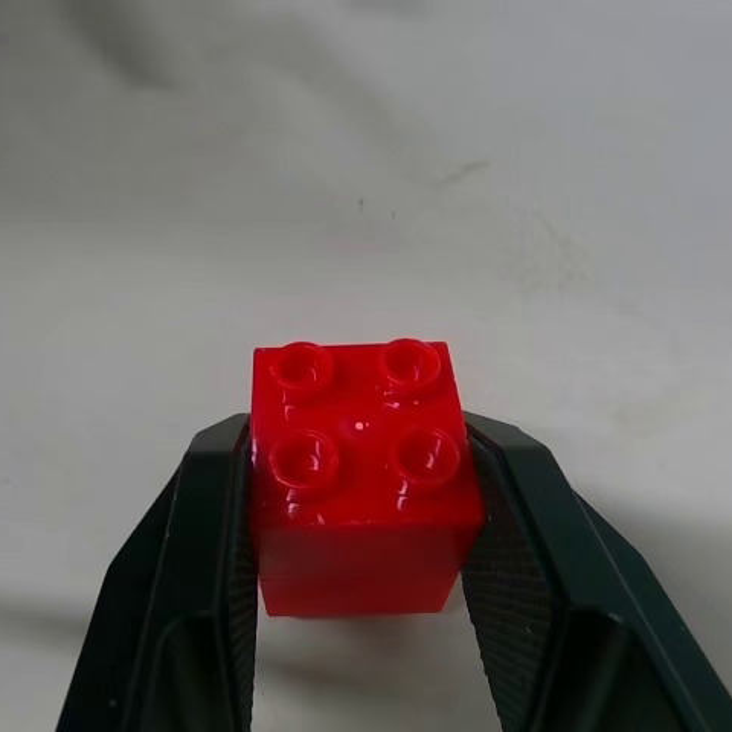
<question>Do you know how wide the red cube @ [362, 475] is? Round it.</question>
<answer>~3 cm</answer>
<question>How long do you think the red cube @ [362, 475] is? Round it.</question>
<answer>~4 cm</answer>
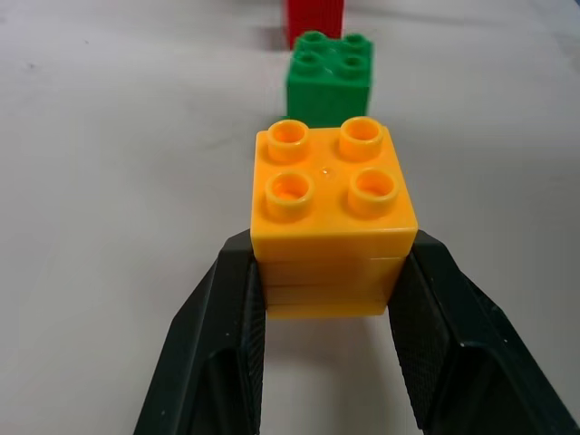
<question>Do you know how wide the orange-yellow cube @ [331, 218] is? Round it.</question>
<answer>~3 cm</answer>
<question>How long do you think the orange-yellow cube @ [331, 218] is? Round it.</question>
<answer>~5 cm</answer>
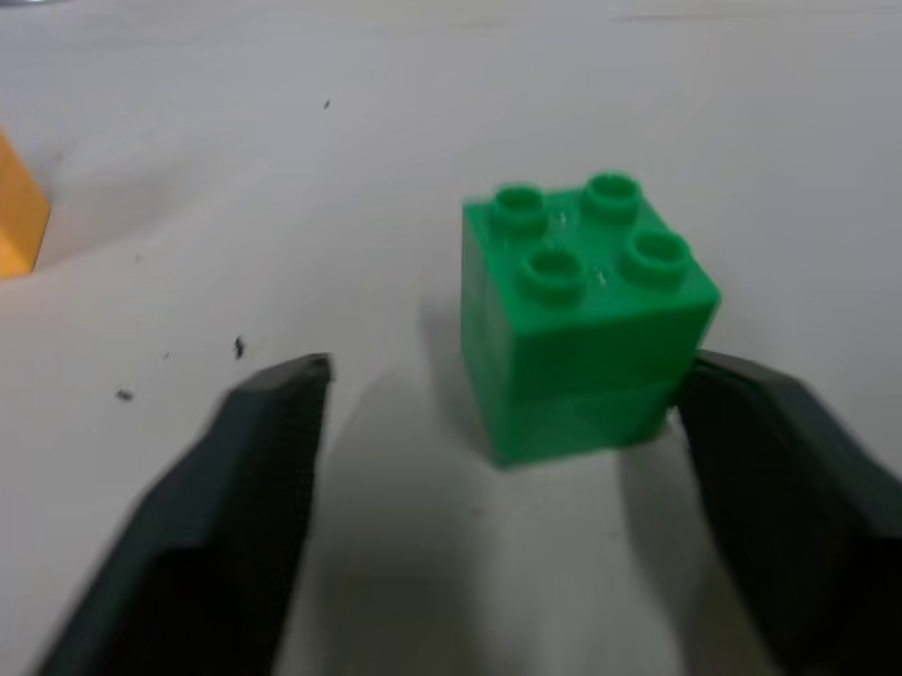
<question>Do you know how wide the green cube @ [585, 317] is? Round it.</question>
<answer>~5 cm</answer>
